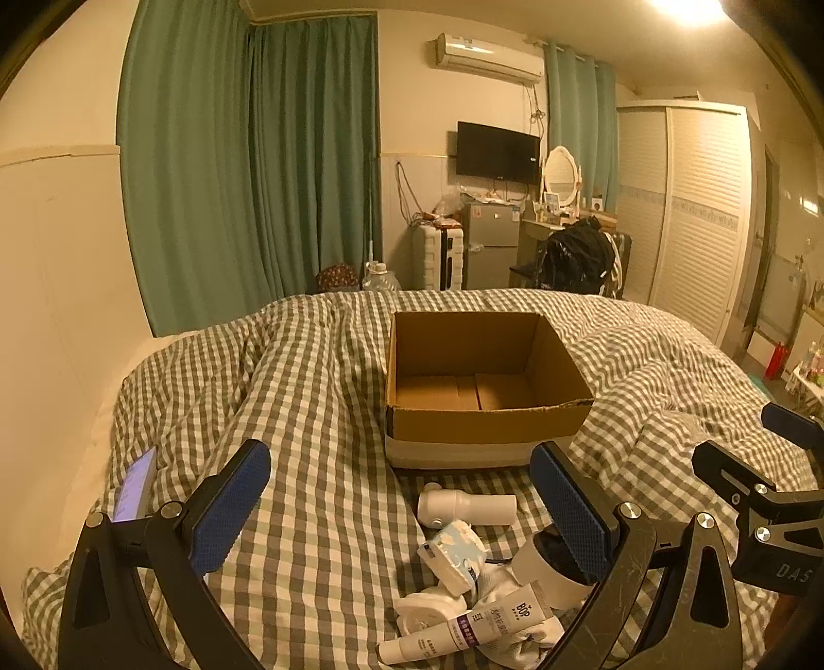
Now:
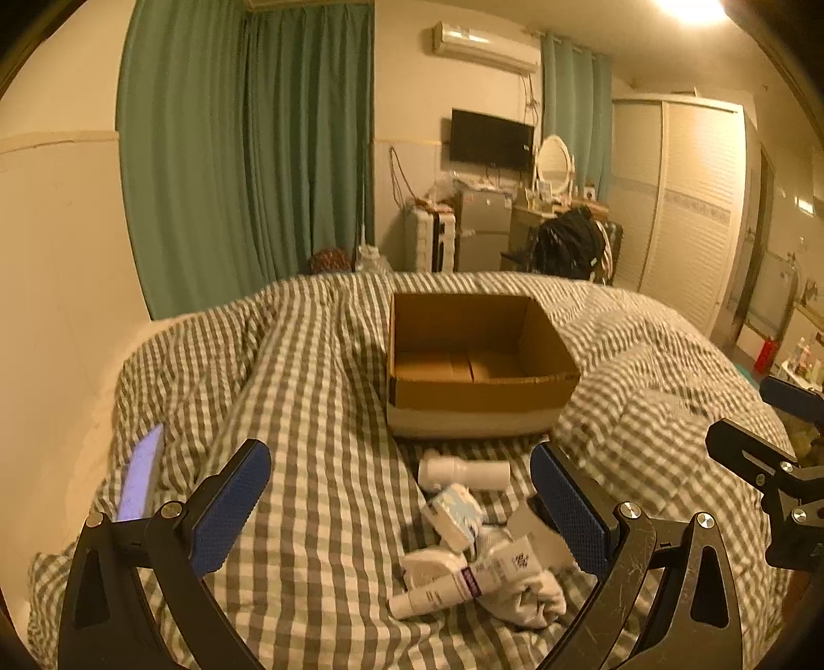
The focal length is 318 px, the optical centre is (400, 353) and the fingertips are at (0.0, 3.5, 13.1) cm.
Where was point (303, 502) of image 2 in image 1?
[289, 544]
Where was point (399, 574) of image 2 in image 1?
[392, 618]
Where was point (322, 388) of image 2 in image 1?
[316, 416]
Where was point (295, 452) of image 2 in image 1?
[284, 488]
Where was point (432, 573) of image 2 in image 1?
[427, 619]
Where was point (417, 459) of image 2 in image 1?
[417, 492]
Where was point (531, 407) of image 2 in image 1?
[541, 436]
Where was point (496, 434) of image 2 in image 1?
[503, 465]
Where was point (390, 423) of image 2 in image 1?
[389, 454]
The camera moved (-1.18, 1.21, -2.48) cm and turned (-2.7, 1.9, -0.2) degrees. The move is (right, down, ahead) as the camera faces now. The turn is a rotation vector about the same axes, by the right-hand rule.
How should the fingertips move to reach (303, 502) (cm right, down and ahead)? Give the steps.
In image 1: (289, 544)
Lens distortion: too large to triangulate
Depth by eye ≈ 21.7 cm
Right of the camera ≈ -7.5 cm
Down from the camera ≈ 11.5 cm
Offset = (right, down, depth) - fingertips = (-7.5, 11.5, 21.7) - (0.0, 3.5, 13.1) = (-7.5, 8.0, 8.6) cm
Between the fingers? no
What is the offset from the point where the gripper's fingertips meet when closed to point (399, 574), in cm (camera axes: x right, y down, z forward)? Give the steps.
In image 1: (392, 618)
Lens distortion: too large to triangulate
Depth by eye ≈ 21.3 cm
Right of the camera ≈ -0.1 cm
Down from the camera ≈ 18.0 cm
Offset = (right, down, depth) - fingertips = (-0.1, 18.0, 21.3) - (0.0, 3.5, 13.1) = (-0.1, 14.5, 8.2) cm
Between the fingers? no
